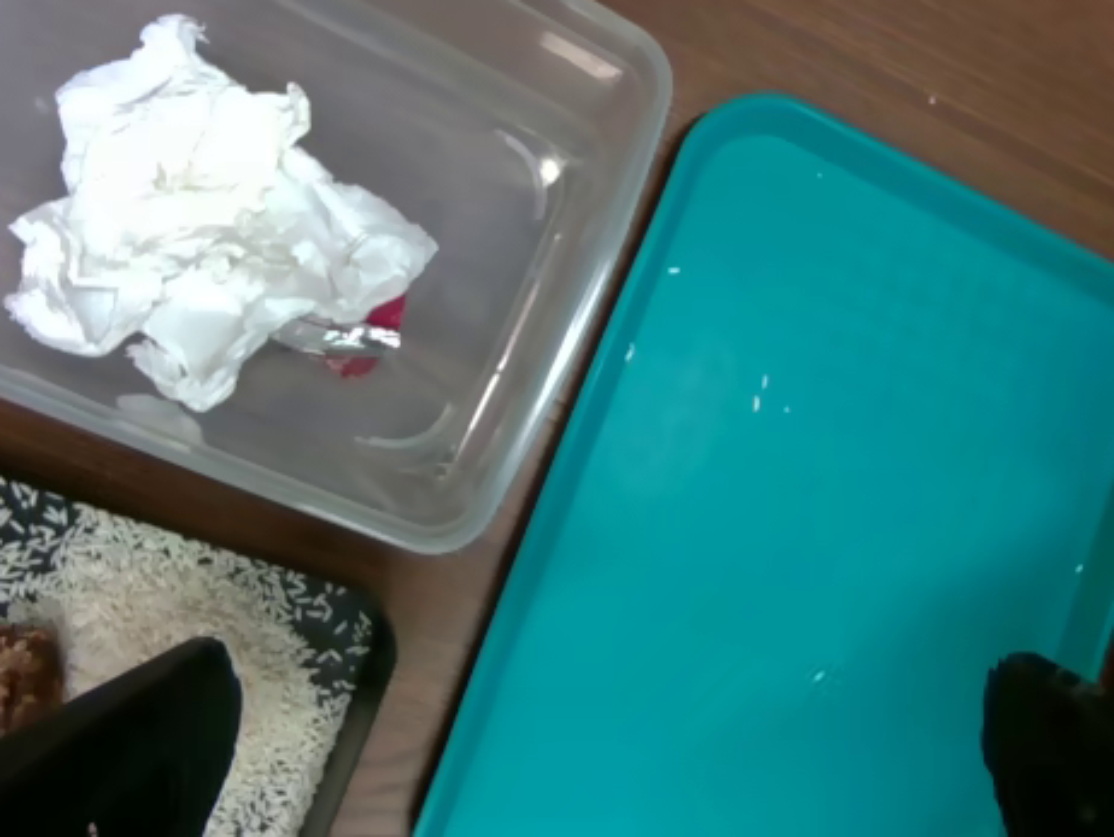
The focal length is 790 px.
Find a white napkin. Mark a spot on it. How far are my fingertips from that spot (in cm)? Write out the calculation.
Where the fingertips would meet: pixel (607, 683), depth: about 9.5 cm
White napkin: pixel (208, 242), depth: about 27.2 cm
Ahead = object depth - fingertip depth = 27.2 - 9.5 = 17.7 cm
Right of the fingertips: about -14.1 cm
Down from the fingertips: about -9.1 cm
Distance = sqrt(ahead^2 + right^2 + down^2) = sqrt(17.7^2 + (-14.1)^2 + (-9.1)^2) = 24.4 cm
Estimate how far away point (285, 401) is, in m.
0.326
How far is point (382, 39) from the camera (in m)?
0.329
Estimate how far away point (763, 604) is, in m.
0.375
